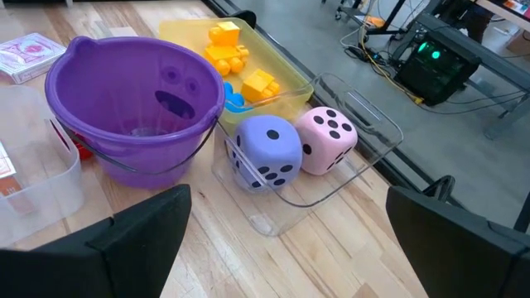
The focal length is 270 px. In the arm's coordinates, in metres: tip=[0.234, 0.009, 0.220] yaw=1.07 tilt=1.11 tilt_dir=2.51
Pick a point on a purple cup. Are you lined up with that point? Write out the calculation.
Purple cup: pixel (136, 104)
Spot straight below the gripper: below the image
Gap right in the image ≈ -0.147 m
Gap up in the image ≈ 0.231 m
Image right, in the arm's axes = (cos(yaw), sin(yaw)) = (cos(1.07), sin(1.07)) = (0.480, 0.877)
Image up, in the arm's axes = (-sin(yaw), cos(yaw)) = (-0.877, 0.480)
Move = gap right × image right + gap up × image up = -0.147 × (0.480, 0.877) + 0.231 × (-0.877, 0.480) = (-0.273, -0.018) m
Target = tip + move = (0.234, 0.009) + (-0.273, -0.018) = (-0.039, -0.009) m
Distance to move = √((-0.273)² + (-0.018)²) = 0.274 m
Lined up (within 0.02 m)? 0.274 ≥ 0.02, so no
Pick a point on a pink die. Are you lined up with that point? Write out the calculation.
Pink die: pixel (326, 141)
Spot straight below the gripper: below the image
Gap right in the image ≈ 0.120 m
Gap up in the image ≈ 0.207 m
Image right, in the arm's axes = (cos(yaw), sin(yaw)) = (cos(1.07), sin(1.07)) = (0.480, 0.877)
Image up, in the arm's axes = (-sin(yaw), cos(yaw)) = (-0.877, 0.480)
Move = gap right × image right + gap up × image up = 0.120 × (0.480, 0.877) + 0.207 × (-0.877, 0.480) = (-0.124, 0.205) m
Target = tip + move = (0.234, 0.009) + (-0.124, 0.205) = (0.110, 0.214) m
Distance to move = √((-0.124)² + 0.205²) = 0.240 m
Lined up (within 0.02 m)? 0.240 ≥ 0.02, so no
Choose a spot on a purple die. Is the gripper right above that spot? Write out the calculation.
Purple die: pixel (265, 153)
Spot straight below the gripper: below the image
Gap right in the image ≈ 0.029 m
Gap up in the image ≈ 0.159 m
Image right, in the arm's axes = (cos(yaw), sin(yaw)) = (cos(1.07), sin(1.07)) = (0.480, 0.877)
Image up, in the arm's axes = (-sin(yaw), cos(yaw)) = (-0.877, 0.480)
Move = gap right × image right + gap up × image up = 0.029 × (0.480, 0.877) + 0.159 × (-0.877, 0.480) = (-0.126, 0.102) m
Target = tip + move = (0.234, 0.009) + (-0.126, 0.102) = (0.108, 0.111) m
Distance to move = √((-0.126)² + 0.102²) = 0.162 m
Lined up (within 0.02 m)? 0.162 ≥ 0.02, so no
